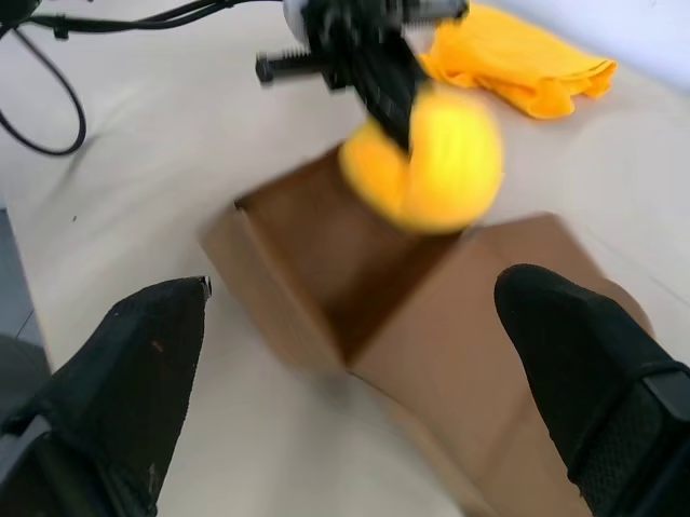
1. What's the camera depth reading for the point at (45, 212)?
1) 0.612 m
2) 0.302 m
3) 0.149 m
2) 0.302 m
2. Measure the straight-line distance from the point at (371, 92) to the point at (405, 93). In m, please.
0.016 m
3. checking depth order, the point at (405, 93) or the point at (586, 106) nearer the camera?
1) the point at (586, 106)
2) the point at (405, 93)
2) the point at (405, 93)
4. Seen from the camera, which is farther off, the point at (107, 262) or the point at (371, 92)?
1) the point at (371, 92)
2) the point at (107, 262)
2) the point at (107, 262)
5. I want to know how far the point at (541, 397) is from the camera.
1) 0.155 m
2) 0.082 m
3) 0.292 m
2) 0.082 m
